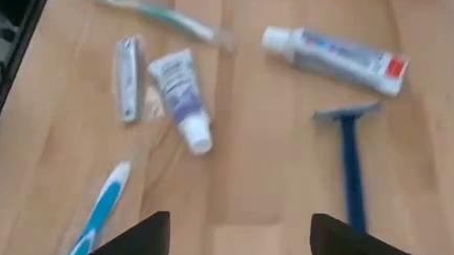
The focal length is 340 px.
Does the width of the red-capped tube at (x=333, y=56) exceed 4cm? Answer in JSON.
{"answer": false}
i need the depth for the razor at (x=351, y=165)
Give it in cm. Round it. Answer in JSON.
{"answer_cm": 21}
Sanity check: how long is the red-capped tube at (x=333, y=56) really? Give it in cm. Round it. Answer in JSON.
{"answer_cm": 10}
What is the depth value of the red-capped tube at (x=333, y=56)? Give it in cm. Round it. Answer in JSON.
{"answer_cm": 24}
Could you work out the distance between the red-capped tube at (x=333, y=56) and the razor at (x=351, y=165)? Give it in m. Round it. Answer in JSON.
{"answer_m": 0.08}
